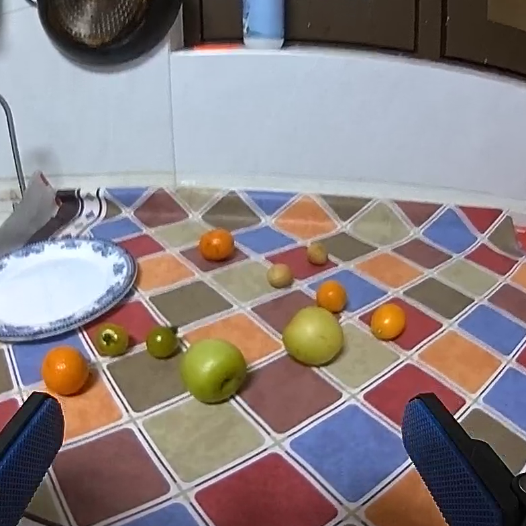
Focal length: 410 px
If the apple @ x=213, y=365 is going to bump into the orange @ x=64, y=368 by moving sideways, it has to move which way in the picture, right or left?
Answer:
Left.
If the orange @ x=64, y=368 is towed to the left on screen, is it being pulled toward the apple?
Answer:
No.
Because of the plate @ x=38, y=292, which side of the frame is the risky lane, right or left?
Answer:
Left.
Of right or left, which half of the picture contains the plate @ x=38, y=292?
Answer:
Left.
